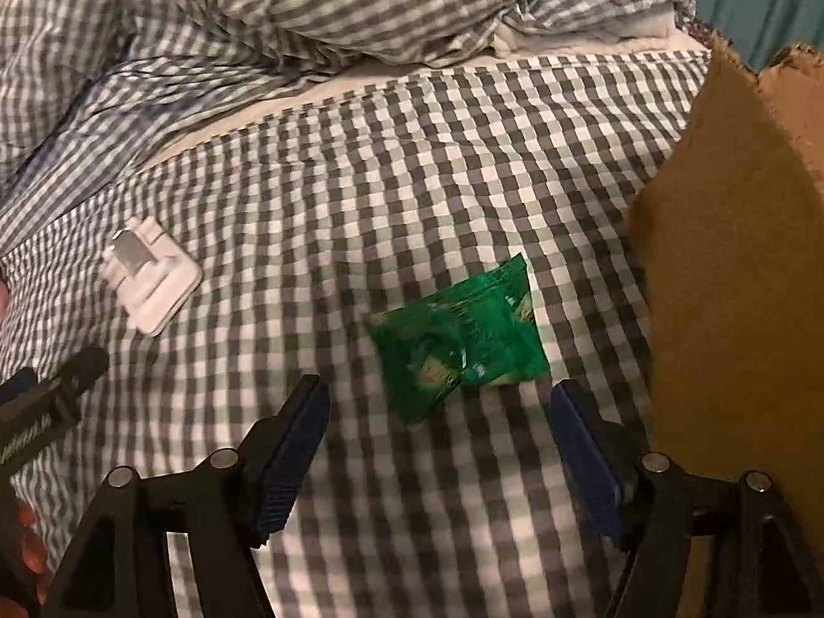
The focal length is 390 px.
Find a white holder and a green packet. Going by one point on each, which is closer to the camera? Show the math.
White holder: pixel (149, 274), depth ≈ 21.8 cm
Green packet: pixel (461, 337), depth ≈ 17.2 cm
Compare the depths: 17.2 < 21.8
Closer: green packet
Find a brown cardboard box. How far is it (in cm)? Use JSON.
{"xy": [756, 268], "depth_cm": 8.0}
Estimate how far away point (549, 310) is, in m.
0.201
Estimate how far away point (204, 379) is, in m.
0.196
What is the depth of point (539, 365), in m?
0.157
